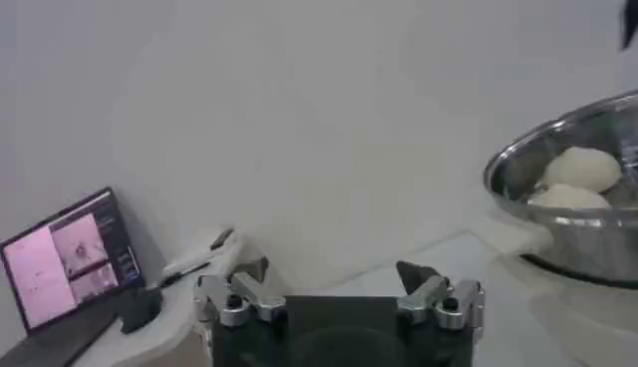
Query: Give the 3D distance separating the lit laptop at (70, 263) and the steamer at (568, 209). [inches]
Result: Roughly 39.3 inches.
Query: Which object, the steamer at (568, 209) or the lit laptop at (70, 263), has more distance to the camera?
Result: The lit laptop.
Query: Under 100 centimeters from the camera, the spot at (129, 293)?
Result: Yes.
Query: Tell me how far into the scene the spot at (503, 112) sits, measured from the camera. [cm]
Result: Roughly 64.8 centimeters.
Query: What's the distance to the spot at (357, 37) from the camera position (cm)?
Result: Roughly 64.4 centimeters.
